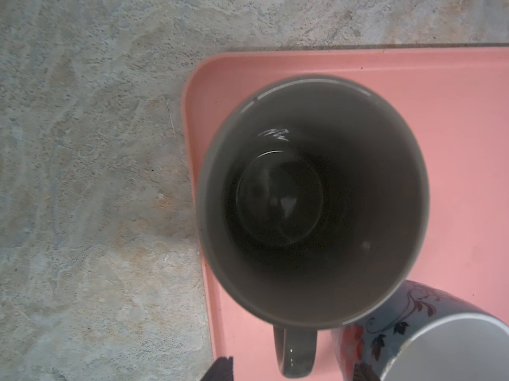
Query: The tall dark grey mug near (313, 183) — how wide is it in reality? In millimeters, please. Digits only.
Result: 81
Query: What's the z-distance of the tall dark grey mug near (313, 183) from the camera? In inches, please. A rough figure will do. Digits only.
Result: 7
